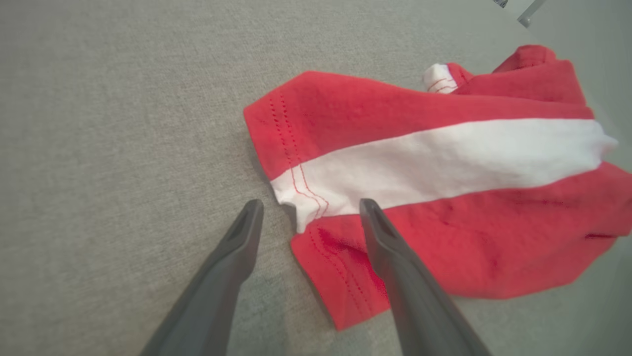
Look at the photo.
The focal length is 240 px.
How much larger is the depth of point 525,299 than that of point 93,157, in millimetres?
by 58 millimetres
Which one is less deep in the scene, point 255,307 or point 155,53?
Pretty sure it's point 255,307.
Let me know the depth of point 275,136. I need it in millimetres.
It's 117 millimetres away.
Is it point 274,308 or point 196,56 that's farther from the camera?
Point 196,56, I'd say.
